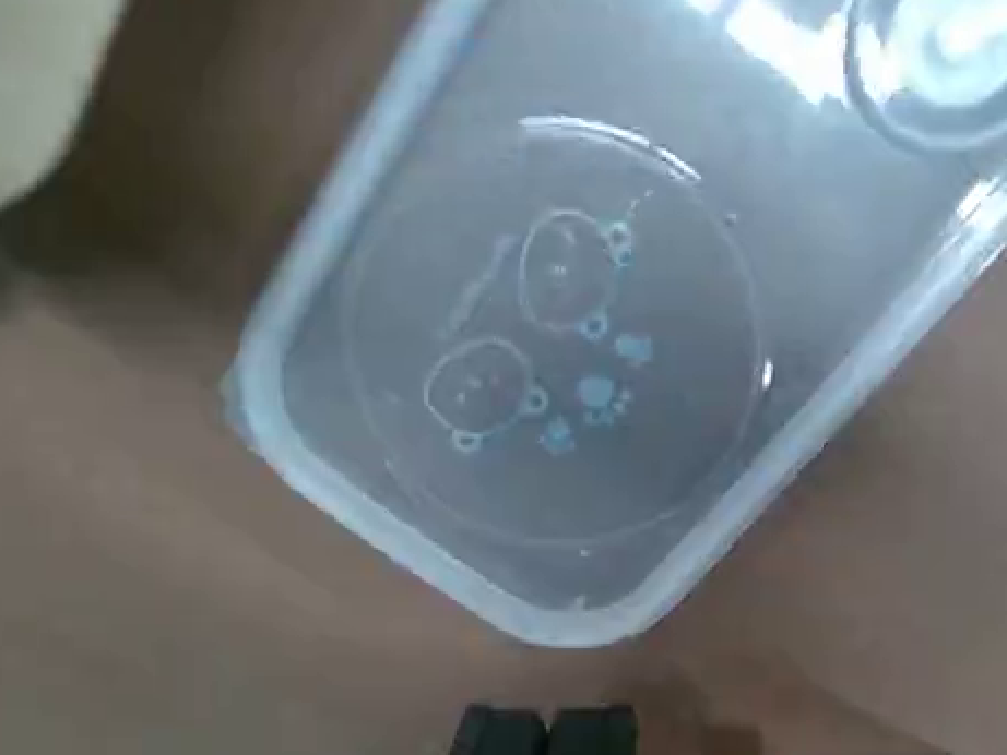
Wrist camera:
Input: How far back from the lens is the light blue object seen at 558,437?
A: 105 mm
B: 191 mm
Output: B
